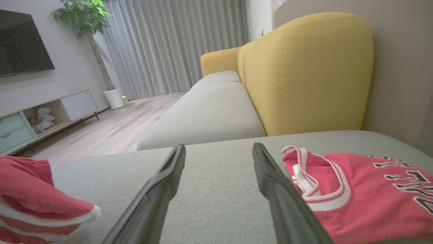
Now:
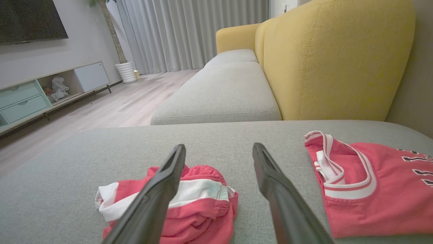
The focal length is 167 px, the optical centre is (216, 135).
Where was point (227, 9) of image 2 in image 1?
[209, 35]
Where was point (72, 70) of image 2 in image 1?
[58, 100]
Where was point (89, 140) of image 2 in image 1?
[72, 171]
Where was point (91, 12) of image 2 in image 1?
[78, 43]
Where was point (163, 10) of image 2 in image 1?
[149, 39]
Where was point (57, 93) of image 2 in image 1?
[43, 123]
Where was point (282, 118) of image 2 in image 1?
[265, 133]
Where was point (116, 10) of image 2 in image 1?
[103, 41]
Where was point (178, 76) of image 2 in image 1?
[166, 99]
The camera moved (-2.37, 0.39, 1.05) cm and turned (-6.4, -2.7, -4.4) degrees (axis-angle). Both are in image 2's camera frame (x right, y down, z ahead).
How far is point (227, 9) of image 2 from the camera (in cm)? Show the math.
Match in image 1: (209, 35)
Lens distortion: small
Corrected for the turn = (209, 35) rotated by (6.4, 2.7, 4.4) degrees = (226, 8)
Disparity in x = 226 − 227 = -1 px, too small to triangulate
Depth ≈ 315.8 cm
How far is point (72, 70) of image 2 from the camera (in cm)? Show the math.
Match in image 1: (58, 100)
Lens distortion: too large to triangulate
Depth ≈ 214.2 cm
